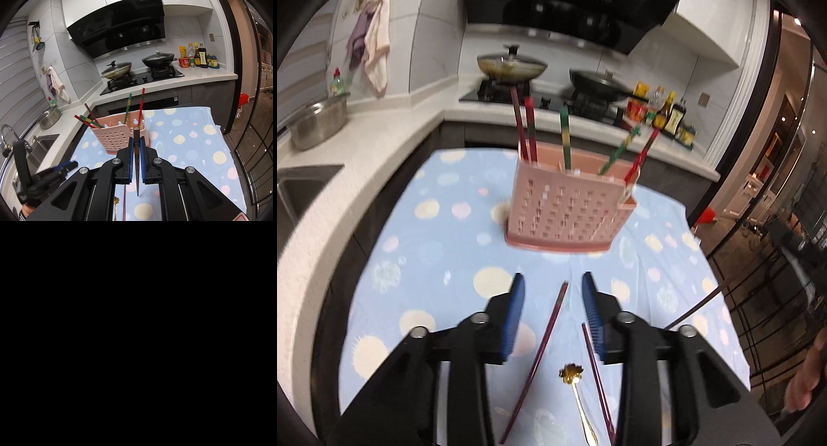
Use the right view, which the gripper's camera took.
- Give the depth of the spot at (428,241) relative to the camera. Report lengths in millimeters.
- 282 mm
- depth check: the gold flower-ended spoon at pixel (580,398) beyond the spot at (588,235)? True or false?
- False
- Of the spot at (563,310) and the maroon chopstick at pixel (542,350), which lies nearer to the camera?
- The maroon chopstick at pixel (542,350)
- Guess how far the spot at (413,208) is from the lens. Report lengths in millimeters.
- 316 mm
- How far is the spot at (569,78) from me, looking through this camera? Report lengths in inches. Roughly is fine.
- 40 in
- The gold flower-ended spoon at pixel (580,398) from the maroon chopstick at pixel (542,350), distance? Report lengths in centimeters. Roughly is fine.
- 8 cm
